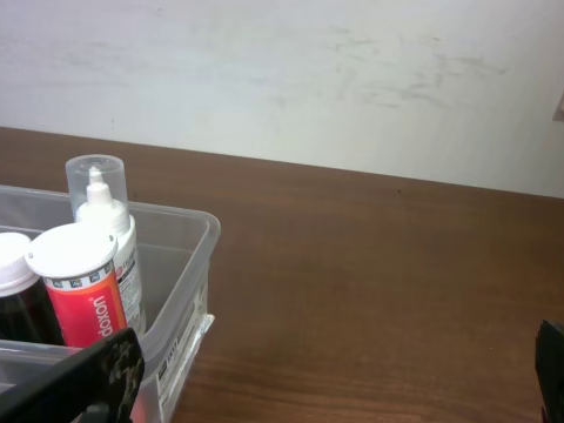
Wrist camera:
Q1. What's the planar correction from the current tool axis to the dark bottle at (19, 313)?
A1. Move 15.4 centimetres left and 5.6 centimetres down.

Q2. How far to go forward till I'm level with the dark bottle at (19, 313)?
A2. 7.9 centimetres.

